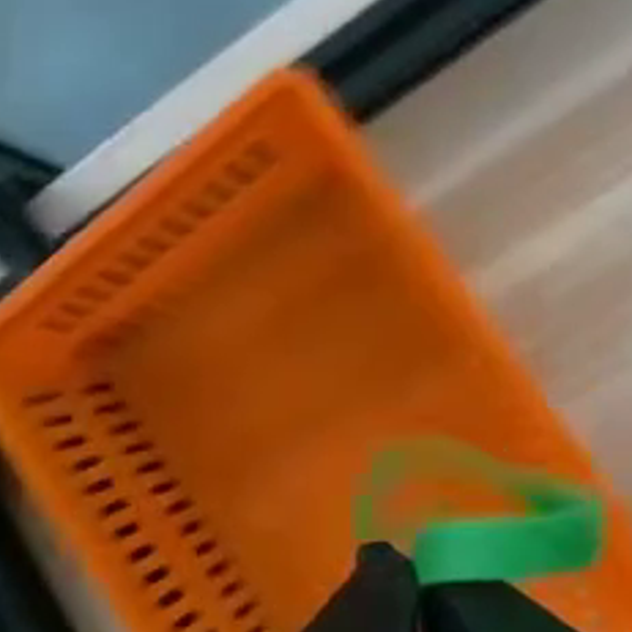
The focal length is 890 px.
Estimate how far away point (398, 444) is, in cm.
25.2
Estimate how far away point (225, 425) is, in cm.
26.2
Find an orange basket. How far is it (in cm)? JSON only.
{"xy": [192, 362], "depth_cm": 26.3}
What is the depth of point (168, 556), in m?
0.240
